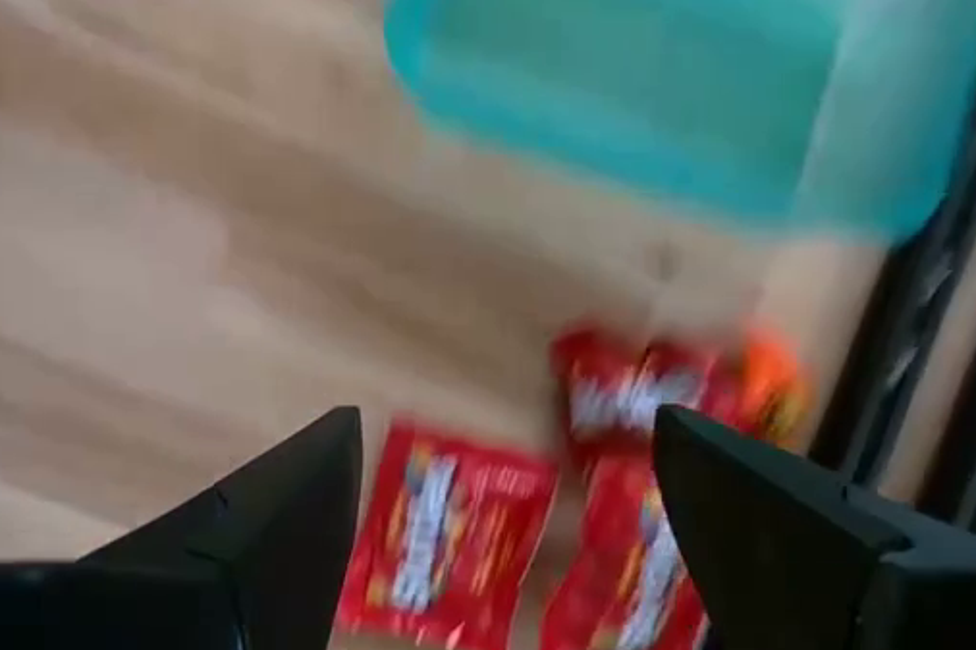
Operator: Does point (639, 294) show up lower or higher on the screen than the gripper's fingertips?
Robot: higher
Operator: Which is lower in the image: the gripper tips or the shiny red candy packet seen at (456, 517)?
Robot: the shiny red candy packet seen at (456, 517)
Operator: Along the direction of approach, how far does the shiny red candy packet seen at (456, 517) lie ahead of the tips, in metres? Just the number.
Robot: 0.106
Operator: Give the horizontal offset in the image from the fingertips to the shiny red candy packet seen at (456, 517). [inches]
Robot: left 0.4
